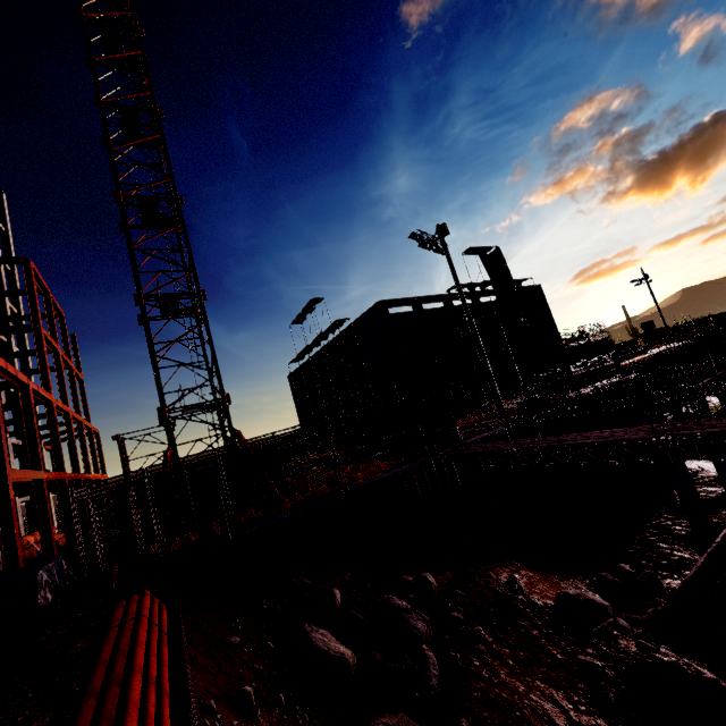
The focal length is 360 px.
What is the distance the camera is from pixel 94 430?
31.1m

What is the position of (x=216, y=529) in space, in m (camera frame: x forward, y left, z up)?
(12.37, 5.00, -5.66)

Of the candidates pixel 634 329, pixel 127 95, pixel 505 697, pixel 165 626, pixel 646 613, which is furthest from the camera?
pixel 634 329

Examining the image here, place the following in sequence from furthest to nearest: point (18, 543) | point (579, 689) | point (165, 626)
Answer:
point (18, 543) > point (579, 689) > point (165, 626)

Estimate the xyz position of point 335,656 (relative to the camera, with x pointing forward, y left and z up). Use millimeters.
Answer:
(7555, 578, -6103)

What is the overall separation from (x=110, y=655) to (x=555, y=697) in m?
9.27

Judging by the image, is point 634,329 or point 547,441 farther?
point 634,329

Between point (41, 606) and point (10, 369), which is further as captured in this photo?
point (10, 369)

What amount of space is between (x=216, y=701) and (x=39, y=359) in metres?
20.2

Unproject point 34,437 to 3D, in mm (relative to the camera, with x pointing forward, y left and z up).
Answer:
(15172, 13726, -3105)

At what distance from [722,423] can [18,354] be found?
3179 cm

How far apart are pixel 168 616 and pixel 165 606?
882 millimetres

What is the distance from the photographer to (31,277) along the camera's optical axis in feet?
65.3

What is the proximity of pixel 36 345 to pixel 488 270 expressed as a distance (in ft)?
118

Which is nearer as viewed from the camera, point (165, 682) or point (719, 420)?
point (165, 682)

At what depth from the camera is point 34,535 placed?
69.4 feet

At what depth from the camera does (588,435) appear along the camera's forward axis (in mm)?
10352

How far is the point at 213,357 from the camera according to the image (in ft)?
53.3

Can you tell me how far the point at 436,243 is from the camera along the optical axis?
21.7 m

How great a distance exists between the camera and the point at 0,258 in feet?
64.0

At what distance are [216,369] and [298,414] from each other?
38804mm

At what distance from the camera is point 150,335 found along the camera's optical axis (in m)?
15.3

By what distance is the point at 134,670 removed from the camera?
3.25 metres
